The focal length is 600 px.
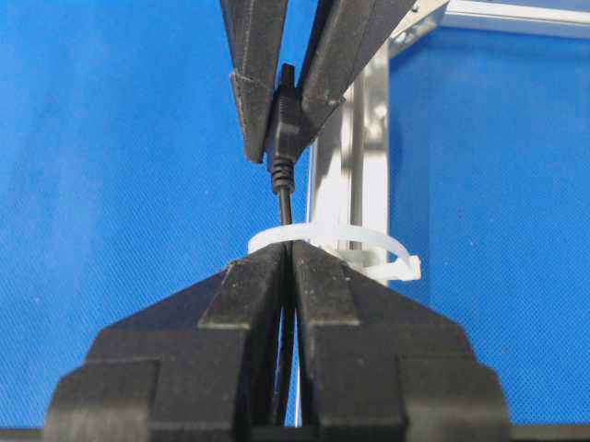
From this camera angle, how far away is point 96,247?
0.792 ft

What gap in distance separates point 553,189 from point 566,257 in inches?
1.25

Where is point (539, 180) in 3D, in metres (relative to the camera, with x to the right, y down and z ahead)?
(0.110, -0.022, 0.264)

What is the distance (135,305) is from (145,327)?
0.145m

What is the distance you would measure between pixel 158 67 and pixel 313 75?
0.150 metres

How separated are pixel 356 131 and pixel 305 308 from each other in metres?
0.140

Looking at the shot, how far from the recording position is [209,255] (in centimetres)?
24.2

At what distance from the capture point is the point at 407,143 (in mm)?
267

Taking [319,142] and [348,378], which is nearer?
[348,378]

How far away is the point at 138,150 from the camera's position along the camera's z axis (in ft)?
0.849

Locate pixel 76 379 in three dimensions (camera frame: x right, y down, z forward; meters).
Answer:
(-0.028, 0.020, 0.079)

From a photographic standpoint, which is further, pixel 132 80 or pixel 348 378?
pixel 132 80

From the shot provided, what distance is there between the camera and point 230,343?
9.1cm

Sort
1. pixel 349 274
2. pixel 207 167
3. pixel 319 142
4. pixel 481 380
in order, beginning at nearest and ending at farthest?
pixel 481 380 → pixel 349 274 → pixel 319 142 → pixel 207 167

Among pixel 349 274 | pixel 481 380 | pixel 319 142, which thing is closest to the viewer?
pixel 481 380

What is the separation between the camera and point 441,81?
11.01 inches

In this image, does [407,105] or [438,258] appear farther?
[407,105]

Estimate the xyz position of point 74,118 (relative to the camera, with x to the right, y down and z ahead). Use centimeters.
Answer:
(-9.5, -4.9, 26.3)

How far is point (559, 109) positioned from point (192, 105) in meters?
0.169

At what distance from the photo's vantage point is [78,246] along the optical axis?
9.49 inches

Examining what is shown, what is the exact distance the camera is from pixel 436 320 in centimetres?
9.5

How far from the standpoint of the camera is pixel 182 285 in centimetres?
23.7

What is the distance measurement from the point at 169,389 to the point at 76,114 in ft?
0.702
